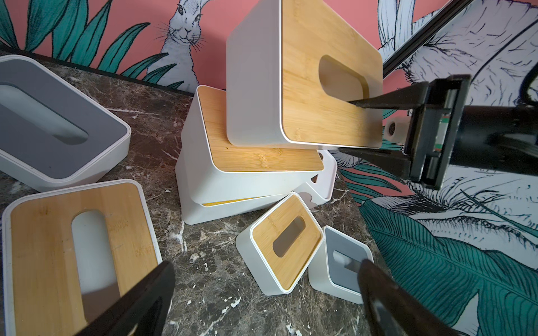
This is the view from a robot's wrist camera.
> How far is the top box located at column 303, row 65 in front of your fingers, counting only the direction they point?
11.0 centimetres
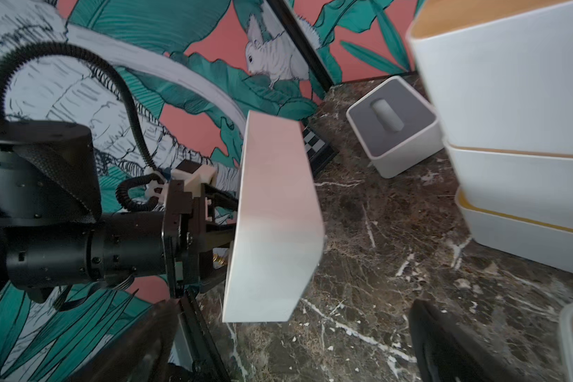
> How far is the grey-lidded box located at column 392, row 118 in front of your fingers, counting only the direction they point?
36.9 centimetres
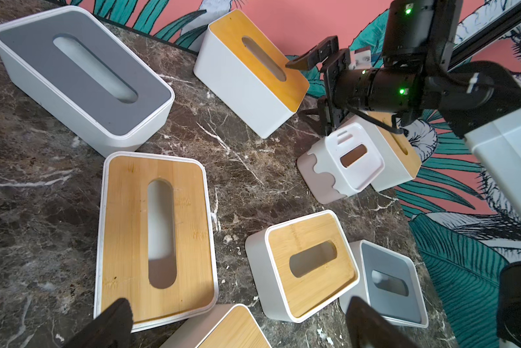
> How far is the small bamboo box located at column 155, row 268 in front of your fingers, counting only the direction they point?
11.7 centimetres
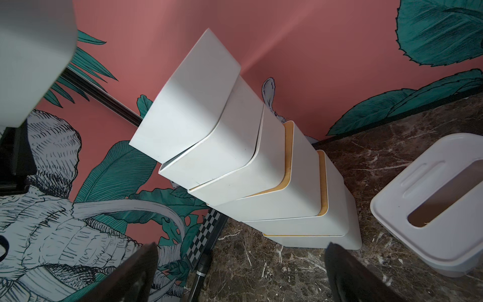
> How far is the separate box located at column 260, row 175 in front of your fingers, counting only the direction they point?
12.9 centimetres
